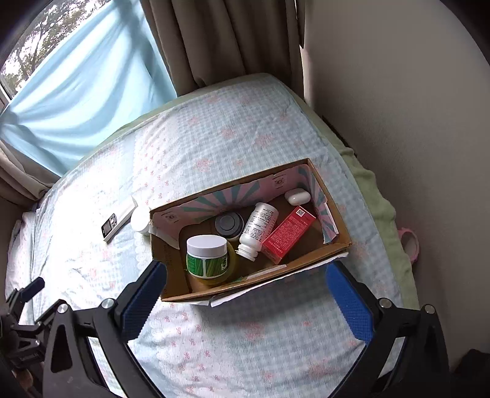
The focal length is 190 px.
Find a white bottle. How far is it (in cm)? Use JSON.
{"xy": [259, 226], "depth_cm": 33.8}
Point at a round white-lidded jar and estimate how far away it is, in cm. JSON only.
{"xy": [206, 259], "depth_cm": 28.4}
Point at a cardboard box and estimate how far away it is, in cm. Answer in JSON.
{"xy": [186, 217], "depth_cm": 37.6}
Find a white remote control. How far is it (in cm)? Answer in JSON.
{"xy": [126, 208], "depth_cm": 45.5}
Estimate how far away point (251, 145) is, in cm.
47.2
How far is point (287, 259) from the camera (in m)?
0.340
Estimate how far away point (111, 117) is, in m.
0.761
